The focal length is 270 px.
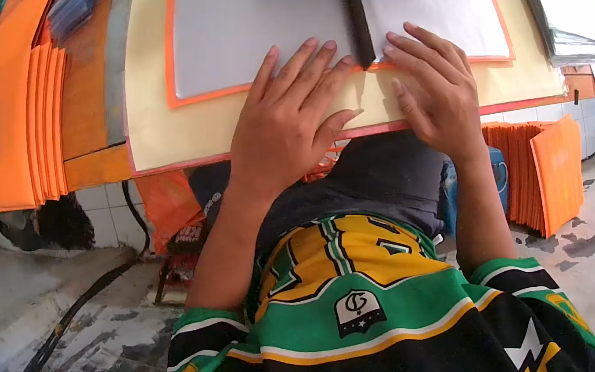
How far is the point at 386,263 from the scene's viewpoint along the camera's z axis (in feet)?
1.052

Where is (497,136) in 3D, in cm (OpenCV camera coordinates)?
(75.0, -16.7, 80.4)

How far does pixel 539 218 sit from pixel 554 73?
571 millimetres

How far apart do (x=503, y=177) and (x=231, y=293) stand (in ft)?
2.491

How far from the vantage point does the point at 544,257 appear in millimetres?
502

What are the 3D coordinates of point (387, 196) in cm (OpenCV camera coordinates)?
(16.6, 2.1, 48.2)

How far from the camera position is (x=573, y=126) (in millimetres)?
514

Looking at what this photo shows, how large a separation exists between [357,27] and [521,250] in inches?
32.26

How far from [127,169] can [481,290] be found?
46.2cm

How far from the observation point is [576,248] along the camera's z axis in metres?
0.449

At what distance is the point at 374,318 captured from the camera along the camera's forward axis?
0.234 metres

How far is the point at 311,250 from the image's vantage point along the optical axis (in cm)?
37.7

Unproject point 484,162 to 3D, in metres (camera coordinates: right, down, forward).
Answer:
(0.237, -0.024, 0.283)

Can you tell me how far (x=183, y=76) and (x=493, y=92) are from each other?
411mm

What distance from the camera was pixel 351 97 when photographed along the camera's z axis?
11.49 inches

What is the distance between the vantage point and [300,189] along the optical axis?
0.548 meters

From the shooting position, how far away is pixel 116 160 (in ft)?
1.057

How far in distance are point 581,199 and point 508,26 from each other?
82.9 cm
